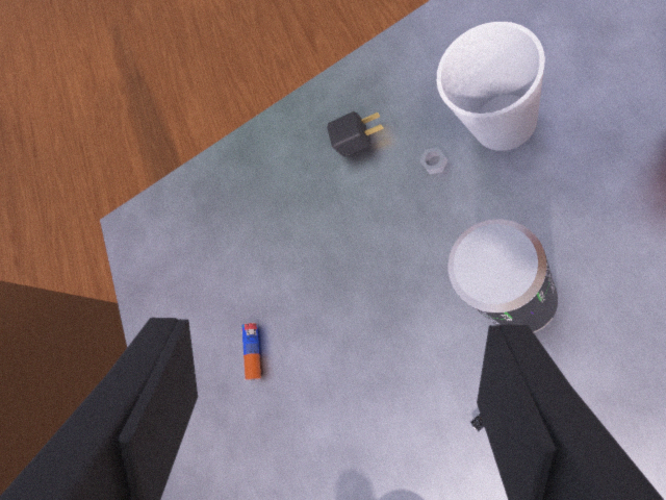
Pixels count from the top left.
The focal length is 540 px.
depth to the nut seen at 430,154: 46.9 cm
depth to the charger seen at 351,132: 48.3 cm
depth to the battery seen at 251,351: 48.9 cm
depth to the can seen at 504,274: 29.4 cm
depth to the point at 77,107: 168.3 cm
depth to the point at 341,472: 44.2 cm
